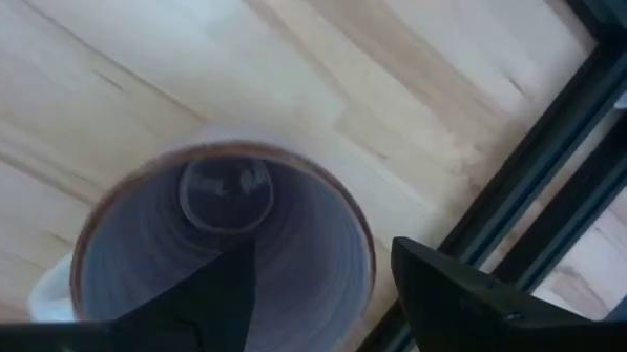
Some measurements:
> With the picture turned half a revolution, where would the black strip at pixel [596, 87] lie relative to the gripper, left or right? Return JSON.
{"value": "left"}
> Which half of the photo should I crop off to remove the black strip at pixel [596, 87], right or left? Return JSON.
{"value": "right"}
